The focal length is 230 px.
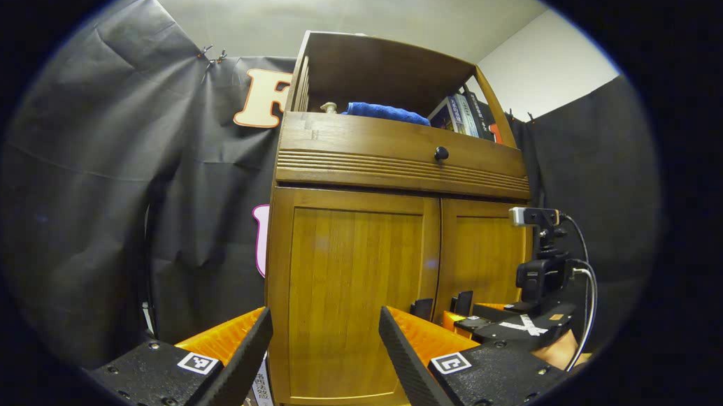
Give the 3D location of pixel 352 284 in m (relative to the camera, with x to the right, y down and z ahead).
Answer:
(-0.011, 0.140, 0.317)

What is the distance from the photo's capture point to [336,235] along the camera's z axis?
1.065 ft

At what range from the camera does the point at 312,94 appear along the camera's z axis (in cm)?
74.4

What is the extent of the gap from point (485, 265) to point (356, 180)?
31.2cm

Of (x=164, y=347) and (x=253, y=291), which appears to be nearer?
(x=164, y=347)

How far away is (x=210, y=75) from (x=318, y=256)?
0.963 metres

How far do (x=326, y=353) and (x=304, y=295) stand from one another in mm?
131

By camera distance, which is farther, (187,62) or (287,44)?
(287,44)

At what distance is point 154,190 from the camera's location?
1.352ft

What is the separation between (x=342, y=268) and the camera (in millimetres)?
318

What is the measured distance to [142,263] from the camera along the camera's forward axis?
0.345 meters

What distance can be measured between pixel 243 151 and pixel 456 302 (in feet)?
2.494

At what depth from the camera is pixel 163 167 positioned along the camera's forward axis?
0.439m

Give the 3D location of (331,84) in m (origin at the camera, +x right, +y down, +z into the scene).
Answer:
(-0.091, -0.484, 0.697)

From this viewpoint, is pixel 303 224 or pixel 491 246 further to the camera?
pixel 491 246

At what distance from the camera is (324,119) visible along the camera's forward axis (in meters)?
0.364

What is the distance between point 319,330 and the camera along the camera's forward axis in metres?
0.290
